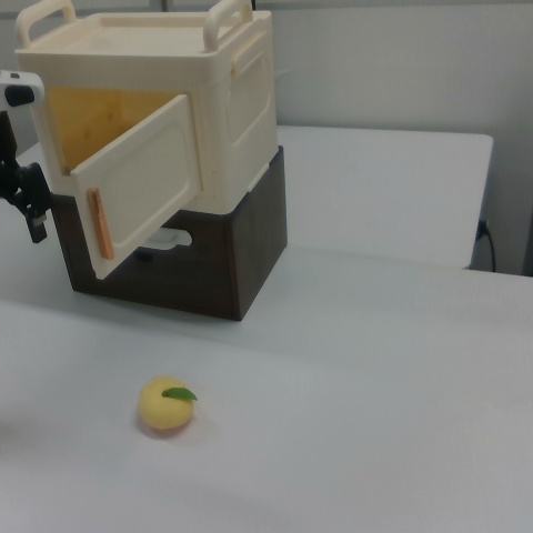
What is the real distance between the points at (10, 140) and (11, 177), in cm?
4.4
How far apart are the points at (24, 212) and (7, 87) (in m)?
0.154
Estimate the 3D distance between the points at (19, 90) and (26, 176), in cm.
9.9
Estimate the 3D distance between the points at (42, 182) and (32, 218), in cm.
5.0
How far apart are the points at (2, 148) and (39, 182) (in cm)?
5.9
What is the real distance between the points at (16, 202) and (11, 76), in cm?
15.1
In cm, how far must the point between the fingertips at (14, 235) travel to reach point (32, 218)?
6.3
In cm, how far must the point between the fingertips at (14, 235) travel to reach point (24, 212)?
6.7
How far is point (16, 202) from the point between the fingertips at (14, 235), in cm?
7.5
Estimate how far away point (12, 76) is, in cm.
79.3
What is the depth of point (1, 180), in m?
0.832
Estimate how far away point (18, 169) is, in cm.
82.0
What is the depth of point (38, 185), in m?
0.820
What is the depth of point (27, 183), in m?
0.810
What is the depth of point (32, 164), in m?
0.817
